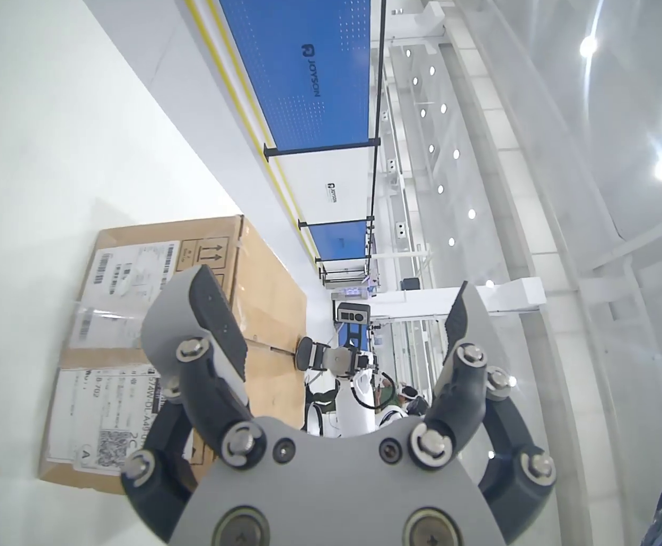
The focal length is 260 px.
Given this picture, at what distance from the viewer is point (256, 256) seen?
0.278 meters

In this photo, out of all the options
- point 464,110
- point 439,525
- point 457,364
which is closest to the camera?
point 439,525

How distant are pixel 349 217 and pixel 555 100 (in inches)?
175.52

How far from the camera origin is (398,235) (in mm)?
6728

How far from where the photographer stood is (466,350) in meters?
0.079

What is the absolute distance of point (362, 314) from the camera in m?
0.507

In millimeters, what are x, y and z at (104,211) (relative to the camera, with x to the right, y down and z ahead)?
(-252, -68, 276)

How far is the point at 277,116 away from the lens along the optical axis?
220.2 cm

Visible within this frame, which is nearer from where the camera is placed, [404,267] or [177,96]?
[177,96]

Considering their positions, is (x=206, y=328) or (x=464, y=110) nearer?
(x=206, y=328)

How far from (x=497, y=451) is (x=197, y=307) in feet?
0.346

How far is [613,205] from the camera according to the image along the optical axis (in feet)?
11.587

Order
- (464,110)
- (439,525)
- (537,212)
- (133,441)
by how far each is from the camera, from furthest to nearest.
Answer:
1. (464,110)
2. (537,212)
3. (133,441)
4. (439,525)

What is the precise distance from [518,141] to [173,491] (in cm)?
710.2

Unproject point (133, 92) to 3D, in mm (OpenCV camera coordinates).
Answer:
(-257, -233, 314)

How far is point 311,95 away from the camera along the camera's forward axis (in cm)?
199.8

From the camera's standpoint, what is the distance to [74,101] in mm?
242

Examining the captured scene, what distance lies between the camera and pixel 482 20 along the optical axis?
530.4 centimetres

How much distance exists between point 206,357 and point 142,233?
0.816 feet

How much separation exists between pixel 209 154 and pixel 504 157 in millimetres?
5967

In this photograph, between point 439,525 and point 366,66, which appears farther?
point 366,66

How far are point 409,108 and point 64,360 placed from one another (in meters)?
9.108

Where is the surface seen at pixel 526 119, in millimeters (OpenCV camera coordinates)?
(3991, -3156, 4815)
